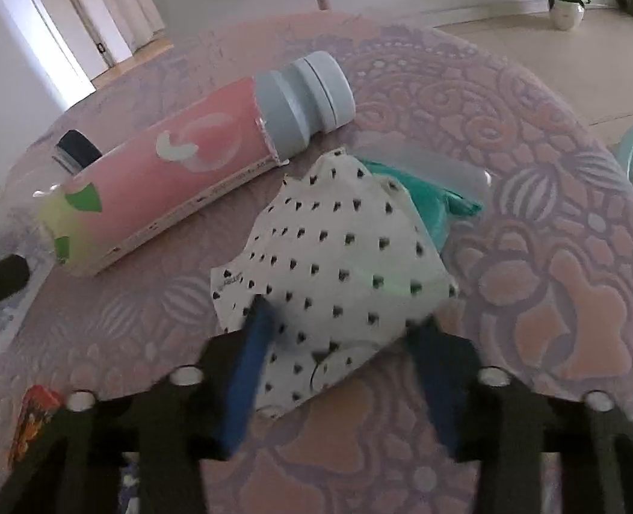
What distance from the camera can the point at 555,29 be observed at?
1.271m

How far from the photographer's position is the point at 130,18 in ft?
7.646

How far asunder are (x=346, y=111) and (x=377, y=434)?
0.444ft

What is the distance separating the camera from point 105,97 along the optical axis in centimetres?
30.0

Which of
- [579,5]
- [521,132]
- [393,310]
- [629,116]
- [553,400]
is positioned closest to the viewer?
[553,400]

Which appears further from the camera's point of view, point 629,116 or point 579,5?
point 579,5

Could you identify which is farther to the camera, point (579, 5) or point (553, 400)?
point (579, 5)

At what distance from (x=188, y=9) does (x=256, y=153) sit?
1.622 m

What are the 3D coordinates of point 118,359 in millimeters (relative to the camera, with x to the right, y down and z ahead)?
(-94, 50, 153)

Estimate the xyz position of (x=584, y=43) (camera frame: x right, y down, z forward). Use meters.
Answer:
(1.254, -0.974, 1.179)

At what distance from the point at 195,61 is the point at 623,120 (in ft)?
4.711

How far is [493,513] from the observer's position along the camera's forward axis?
43 millimetres

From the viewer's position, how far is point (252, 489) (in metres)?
0.110

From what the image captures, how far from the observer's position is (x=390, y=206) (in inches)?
4.04

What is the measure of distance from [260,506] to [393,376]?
0.216ft

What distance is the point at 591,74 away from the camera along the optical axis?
1.081m

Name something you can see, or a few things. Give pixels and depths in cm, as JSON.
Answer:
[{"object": "white dotted paper bag", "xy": [337, 272], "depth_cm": 10.4}]

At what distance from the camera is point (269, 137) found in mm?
151
